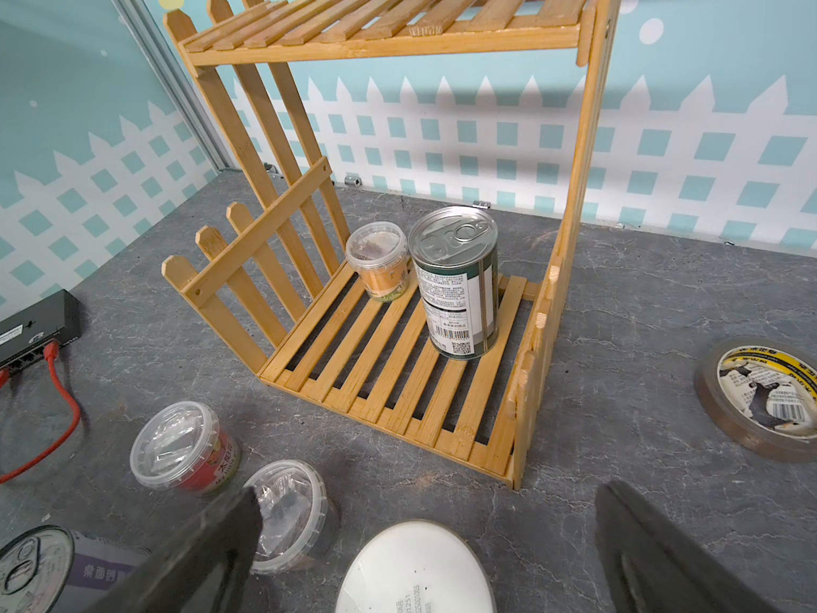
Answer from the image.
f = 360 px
What two moves in the plane at right angles to the fingers would put the TCP in line with the white-lidded jar at [414, 582]?
a: 0.007 m left, 0.121 m up
b: 0.007 m left, 0.121 m down
b: 0.007 m left, 0.121 m down
Would the gripper have to move left or right to meet the red label at [209, 467]?
a: left
b: right
a: left
Fingertips to the dark green label at [455, 284]: how far?
a: 0.118 m
b: 0.217 m
c: 0.035 m
d: 0.064 m
b: 0.217 m
left or right for the purple-labelled tin at [15, 576]
a: right
b: left
b: left
Left or right: where is the tan label at [378, 261] relative to the jaws?
a: left
b: right
a: left
